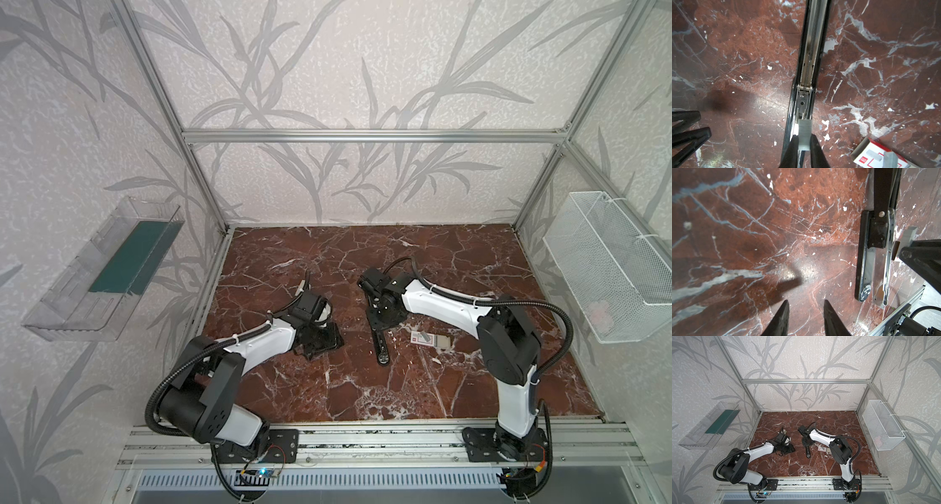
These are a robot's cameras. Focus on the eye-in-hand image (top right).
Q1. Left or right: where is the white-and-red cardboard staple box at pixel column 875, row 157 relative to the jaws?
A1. right

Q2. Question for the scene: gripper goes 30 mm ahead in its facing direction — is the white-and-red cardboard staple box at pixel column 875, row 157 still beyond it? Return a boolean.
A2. false

